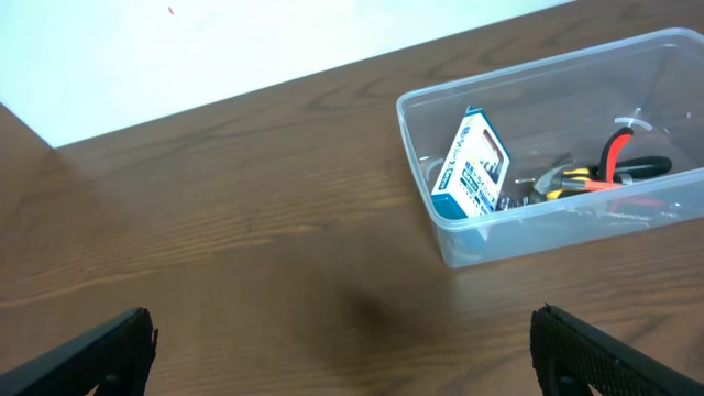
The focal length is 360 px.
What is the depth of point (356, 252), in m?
0.401
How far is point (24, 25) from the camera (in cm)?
53.4
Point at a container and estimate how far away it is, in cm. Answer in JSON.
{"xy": [528, 238], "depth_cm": 32.3}
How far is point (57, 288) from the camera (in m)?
0.460
